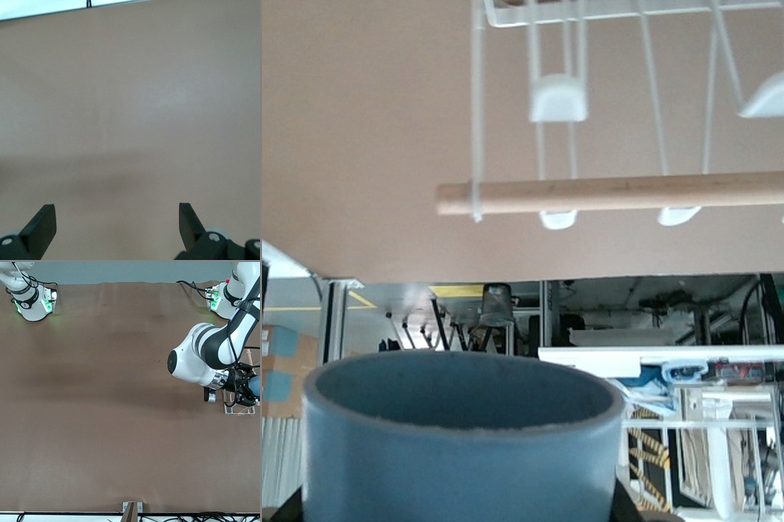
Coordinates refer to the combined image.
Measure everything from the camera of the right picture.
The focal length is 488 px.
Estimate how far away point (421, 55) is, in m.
0.368
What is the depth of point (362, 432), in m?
0.085
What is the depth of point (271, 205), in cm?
62.2
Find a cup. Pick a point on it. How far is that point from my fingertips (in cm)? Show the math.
Where the fingertips would meet: at (466, 490), depth ≈ 16.4 cm
Cup: at (462, 483), depth ≈ 8.2 cm
Ahead = object depth − fingertip depth = 8.2 − 16.4 = -8.2 cm
Right of the fingertips ≈ 0.4 cm
Down from the fingertips ≈ -3.2 cm
Distance = √(ahead² + right² + down²) = √((-8.2)² + 0.4² + (-3.2)²) = 8.8 cm
